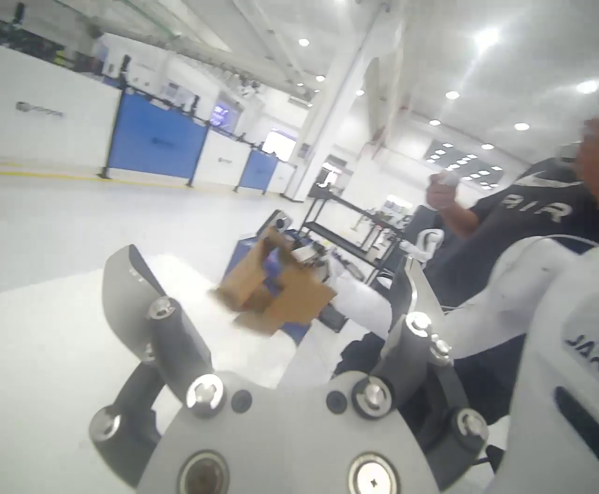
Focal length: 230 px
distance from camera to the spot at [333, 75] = 5.44m
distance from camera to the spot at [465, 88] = 4.89m
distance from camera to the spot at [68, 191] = 2.20m
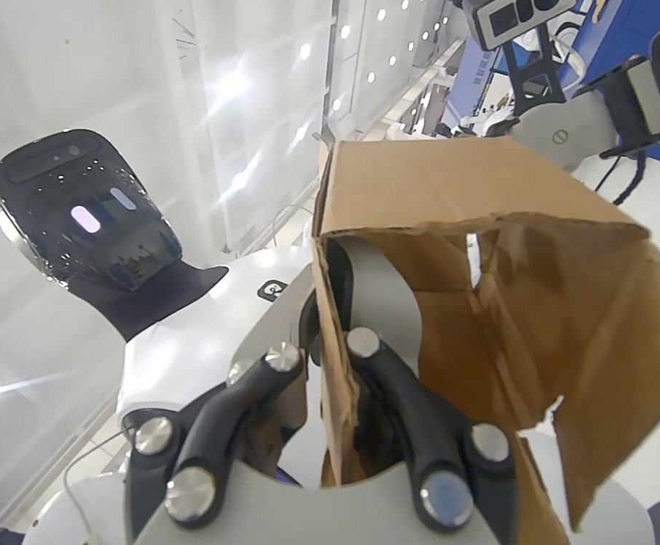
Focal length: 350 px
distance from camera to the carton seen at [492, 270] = 0.16m
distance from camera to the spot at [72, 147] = 0.39m
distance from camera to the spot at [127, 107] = 3.19m
